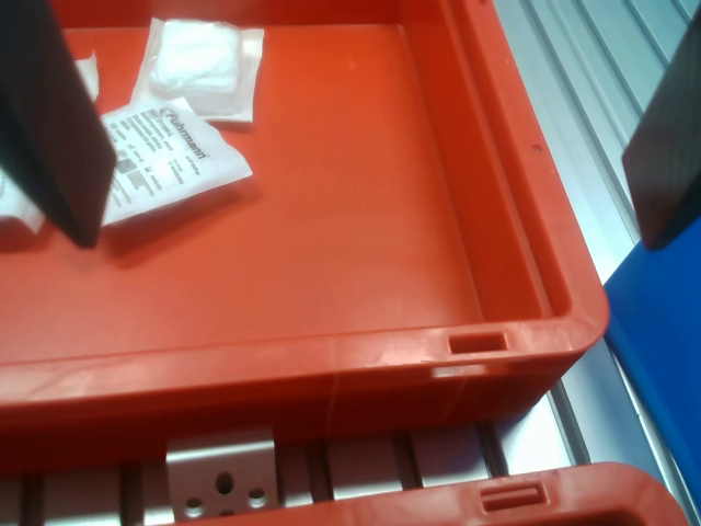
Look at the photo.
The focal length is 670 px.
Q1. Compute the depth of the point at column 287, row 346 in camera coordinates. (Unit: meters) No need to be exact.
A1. I'd say 0.24 m.

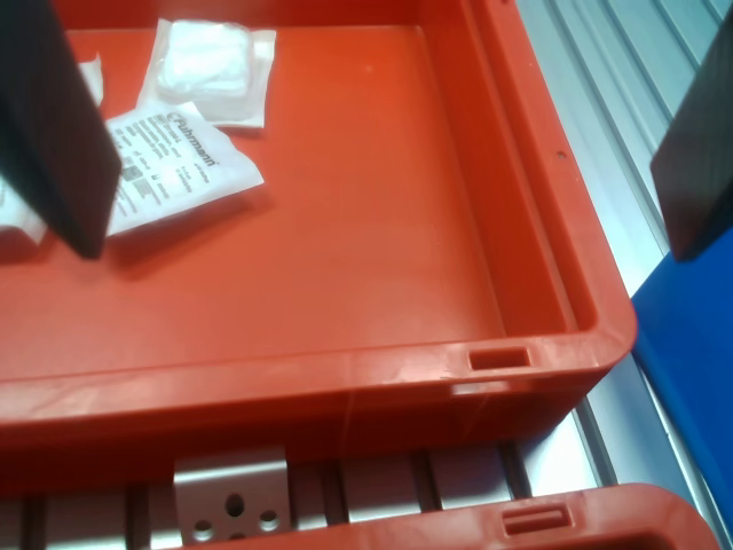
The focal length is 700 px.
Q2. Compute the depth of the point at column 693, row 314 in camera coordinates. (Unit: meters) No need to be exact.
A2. I'd say 0.30 m.

